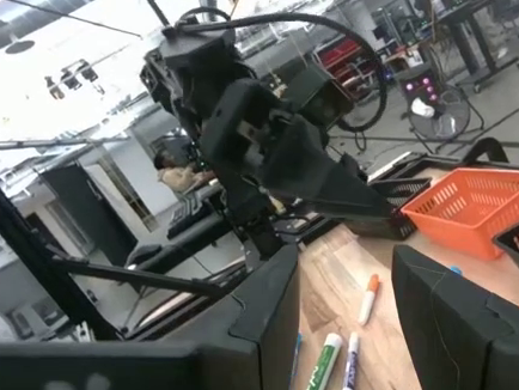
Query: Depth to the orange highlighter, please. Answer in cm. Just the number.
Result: 50.0
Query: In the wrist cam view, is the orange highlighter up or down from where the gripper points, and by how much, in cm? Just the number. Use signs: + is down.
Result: 23.6
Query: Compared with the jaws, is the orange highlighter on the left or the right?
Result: right
